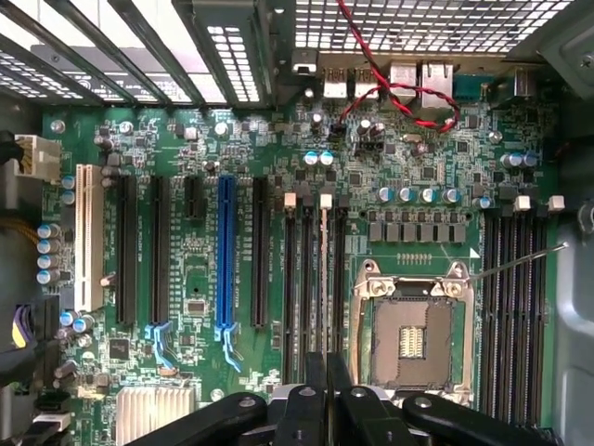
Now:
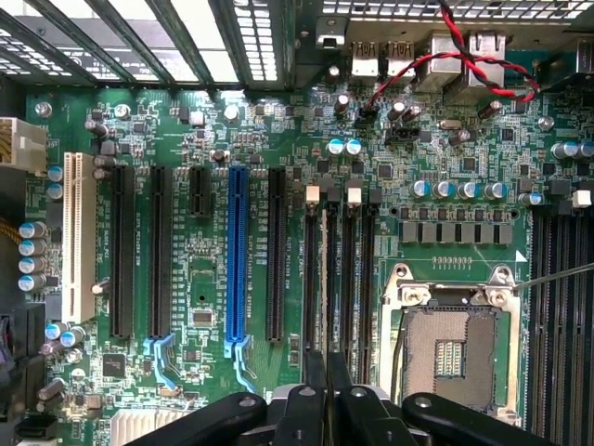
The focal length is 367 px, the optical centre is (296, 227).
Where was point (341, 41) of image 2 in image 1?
[313, 69]
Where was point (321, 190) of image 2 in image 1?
[298, 196]
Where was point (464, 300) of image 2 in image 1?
[425, 291]
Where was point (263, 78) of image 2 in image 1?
[247, 99]
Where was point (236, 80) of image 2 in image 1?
[224, 100]
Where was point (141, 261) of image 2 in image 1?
[142, 258]
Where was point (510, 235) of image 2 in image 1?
[464, 235]
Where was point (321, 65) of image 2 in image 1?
[300, 86]
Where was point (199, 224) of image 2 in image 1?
[193, 225]
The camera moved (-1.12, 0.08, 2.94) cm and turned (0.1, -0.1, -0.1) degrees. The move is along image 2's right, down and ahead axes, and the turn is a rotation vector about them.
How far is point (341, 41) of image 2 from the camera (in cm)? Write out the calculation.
Match in image 1: (313, 69)
Lens distortion: small
Corrected for the turn = (313, 69) rotated by (-0.1, 0.1, 0.1) degrees = (314, 70)
Parallax in y = 70 - 41 = 29 px
Pixels from centre = 70 - 227 = -157 px
Depth = (focal length × move down - pixels from centre × move ahead) / parallax = (367 × 0.08 - (-157) × 2.94) / 29 = (29.36 - (-461.58)) / 29 = 490.94 / 29 = 16.9 cm
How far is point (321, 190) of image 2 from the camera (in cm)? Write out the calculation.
Match in image 1: (298, 196)
Lens distortion: small
Corrected for the turn = (298, 196) rotated by (-0.1, 0.1, 0.1) degrees = (299, 197)
Parallax in x = 299 - 321 = -22 px
Pixels from centre = 299 - 296 = 3 px
Depth = (focal length × move right - pixels from centre × move ahead) / parallax = (367 × (-1.12) - 3 × 2.94) / (-22) = (-411.04 - 8.82) / (-22) = -419.86 / (-22) = 19.1 cm
